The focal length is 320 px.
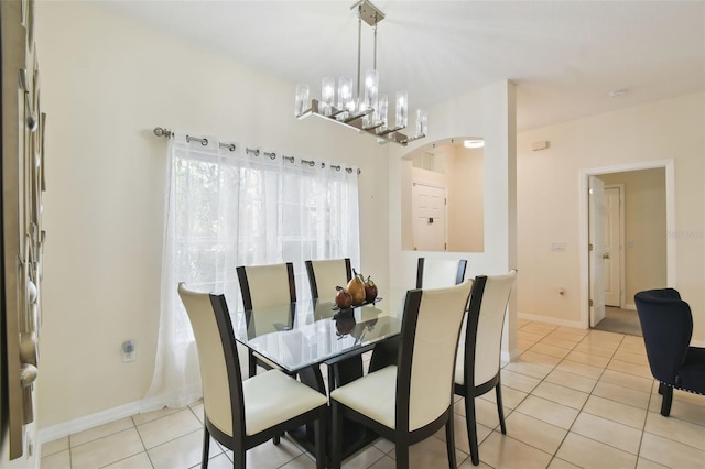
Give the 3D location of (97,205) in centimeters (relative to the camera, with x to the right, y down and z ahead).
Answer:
(-172, -20, 218)

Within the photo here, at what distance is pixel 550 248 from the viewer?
15.0 feet

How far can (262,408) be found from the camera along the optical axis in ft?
4.78

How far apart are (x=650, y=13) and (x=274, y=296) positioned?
3403 millimetres

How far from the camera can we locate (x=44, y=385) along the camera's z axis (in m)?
2.00

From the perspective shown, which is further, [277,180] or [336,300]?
[277,180]

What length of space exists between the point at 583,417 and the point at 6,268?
3.02 meters

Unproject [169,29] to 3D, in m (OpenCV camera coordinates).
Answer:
(-1.39, -1.56, 2.45)

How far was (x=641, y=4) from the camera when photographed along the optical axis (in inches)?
86.0

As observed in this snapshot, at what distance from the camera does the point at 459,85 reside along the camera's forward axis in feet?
11.1

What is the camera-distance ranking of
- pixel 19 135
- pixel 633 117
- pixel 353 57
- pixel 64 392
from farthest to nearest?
pixel 633 117
pixel 353 57
pixel 64 392
pixel 19 135

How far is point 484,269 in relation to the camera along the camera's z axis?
134 inches

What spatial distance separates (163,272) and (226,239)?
20.4 inches

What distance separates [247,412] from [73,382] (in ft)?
4.98

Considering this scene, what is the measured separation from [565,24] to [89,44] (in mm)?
3375

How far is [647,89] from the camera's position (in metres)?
3.47

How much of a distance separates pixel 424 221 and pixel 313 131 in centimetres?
235

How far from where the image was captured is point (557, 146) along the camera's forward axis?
4520mm

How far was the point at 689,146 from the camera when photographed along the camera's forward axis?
3.60m

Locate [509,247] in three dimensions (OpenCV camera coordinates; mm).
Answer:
(1569, 127, 3223)

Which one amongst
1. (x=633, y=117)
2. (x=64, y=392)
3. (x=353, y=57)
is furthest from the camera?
(x=633, y=117)

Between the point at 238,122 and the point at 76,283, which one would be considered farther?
the point at 238,122

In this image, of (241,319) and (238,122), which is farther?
(238,122)
